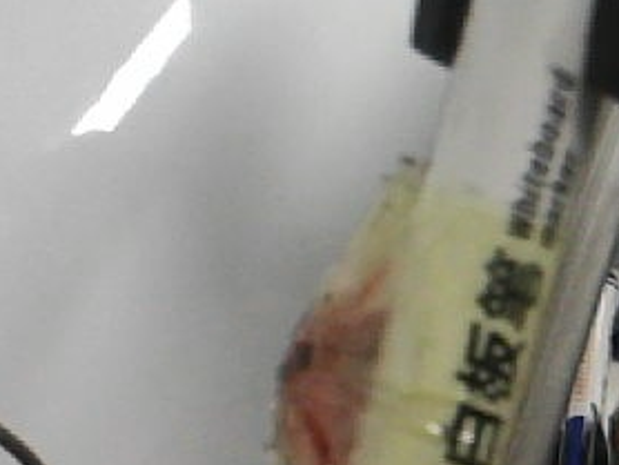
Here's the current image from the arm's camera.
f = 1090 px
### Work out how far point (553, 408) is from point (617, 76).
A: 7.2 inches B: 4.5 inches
A: 7.2 inches

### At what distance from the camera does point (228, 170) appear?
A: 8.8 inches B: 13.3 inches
A: 8.8 inches

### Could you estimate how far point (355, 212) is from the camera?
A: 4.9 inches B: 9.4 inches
B: 9.4 inches

